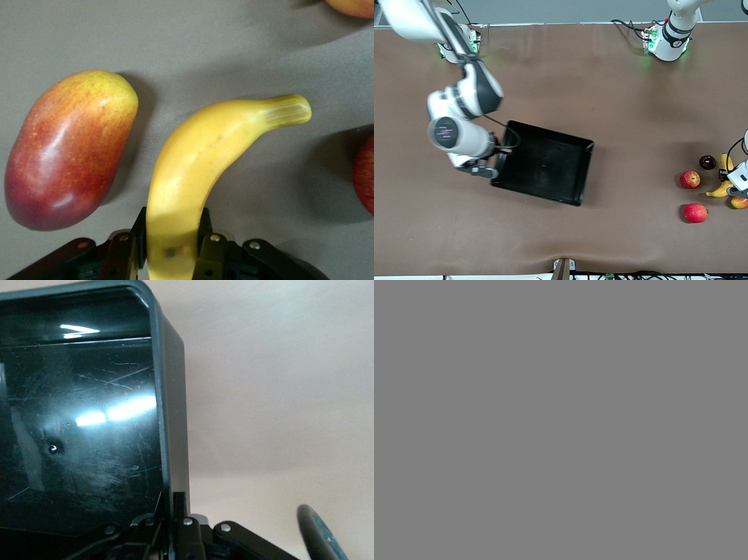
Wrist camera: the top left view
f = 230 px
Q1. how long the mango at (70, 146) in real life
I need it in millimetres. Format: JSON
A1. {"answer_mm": 112}

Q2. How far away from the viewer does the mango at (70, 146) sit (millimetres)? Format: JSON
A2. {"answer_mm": 127}

